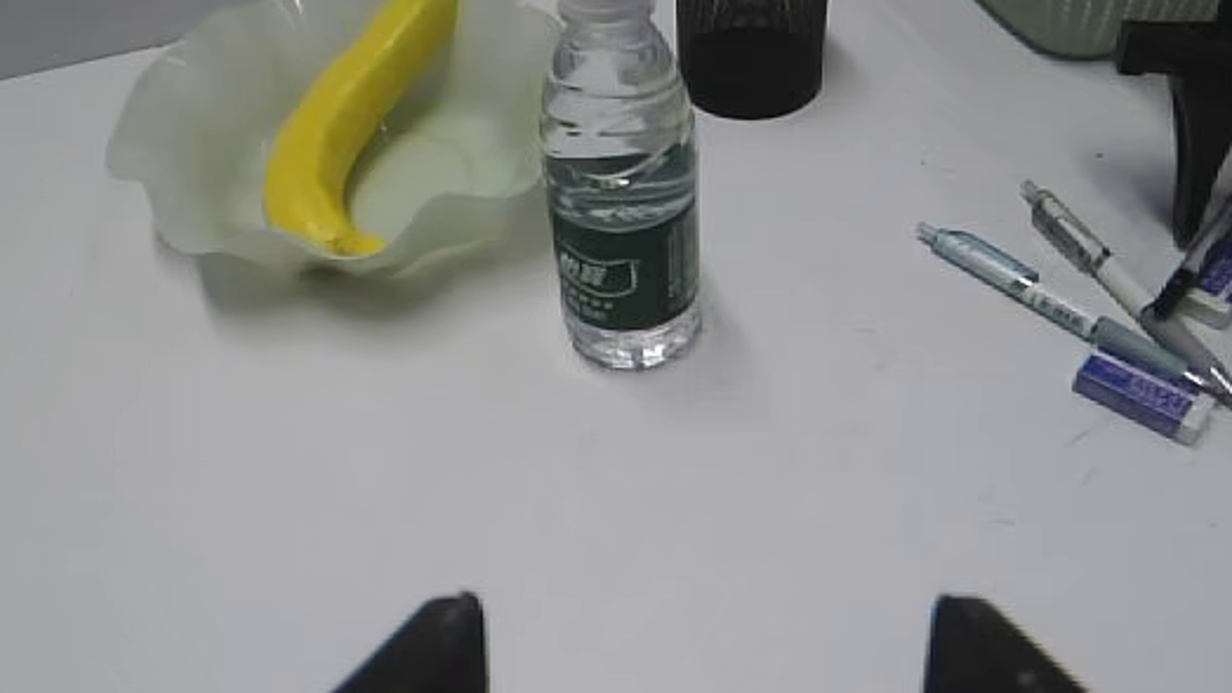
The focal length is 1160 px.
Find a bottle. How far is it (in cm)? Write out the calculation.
Position in the image: (616, 114)
Opposite edges: (542, 153), (693, 150)
Size in pixels = sqrt((693 - 542)^2 + (153 - 150)^2) = 151 px
Real size: about 5.4 cm
Distance from the camera = focal length * real size / size in pixels = 1160 * 5.4 / 151 = 41.5 cm
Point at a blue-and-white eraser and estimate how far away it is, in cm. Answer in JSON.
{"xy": [1134, 392], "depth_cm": 45.4}
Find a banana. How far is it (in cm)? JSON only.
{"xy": [323, 137], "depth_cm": 54.2}
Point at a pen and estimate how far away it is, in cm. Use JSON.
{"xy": [1056, 222], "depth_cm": 52.8}
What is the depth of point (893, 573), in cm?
41.4
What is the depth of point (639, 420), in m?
0.466
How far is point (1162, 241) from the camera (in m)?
0.528
